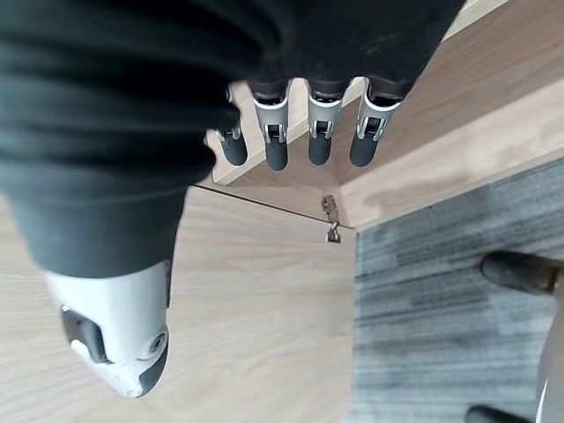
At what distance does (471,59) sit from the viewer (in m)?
0.51

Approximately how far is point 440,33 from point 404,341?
67.8 cm

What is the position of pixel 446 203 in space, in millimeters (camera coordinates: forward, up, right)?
(580, 46, 371)

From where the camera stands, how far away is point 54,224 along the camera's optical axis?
0.164 ft

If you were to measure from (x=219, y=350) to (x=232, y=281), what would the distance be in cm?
8.1

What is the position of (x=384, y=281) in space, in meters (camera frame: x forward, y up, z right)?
(0.648, -0.133, 0.270)

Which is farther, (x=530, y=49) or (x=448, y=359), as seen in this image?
(x=448, y=359)

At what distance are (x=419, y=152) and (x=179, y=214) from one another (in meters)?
0.60

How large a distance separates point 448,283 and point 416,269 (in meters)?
0.06

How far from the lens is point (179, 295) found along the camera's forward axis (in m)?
0.29

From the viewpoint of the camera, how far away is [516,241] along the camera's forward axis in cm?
50.7

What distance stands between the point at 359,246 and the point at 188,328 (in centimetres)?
50.6

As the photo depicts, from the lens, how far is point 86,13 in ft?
0.11

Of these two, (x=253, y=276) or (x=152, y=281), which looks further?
(x=253, y=276)

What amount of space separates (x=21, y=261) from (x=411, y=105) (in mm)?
660

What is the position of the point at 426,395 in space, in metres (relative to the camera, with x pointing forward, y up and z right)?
(0.578, -0.356, 0.328)

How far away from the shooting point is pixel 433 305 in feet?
1.92

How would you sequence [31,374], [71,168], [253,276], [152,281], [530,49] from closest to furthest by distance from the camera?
[71,168] → [152,281] → [31,374] → [253,276] → [530,49]

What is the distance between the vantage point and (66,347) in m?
0.21

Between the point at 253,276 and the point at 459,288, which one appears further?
the point at 459,288

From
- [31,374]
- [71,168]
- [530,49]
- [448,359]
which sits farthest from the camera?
[448,359]

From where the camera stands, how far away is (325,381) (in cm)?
53.8

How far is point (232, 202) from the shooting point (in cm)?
35.1
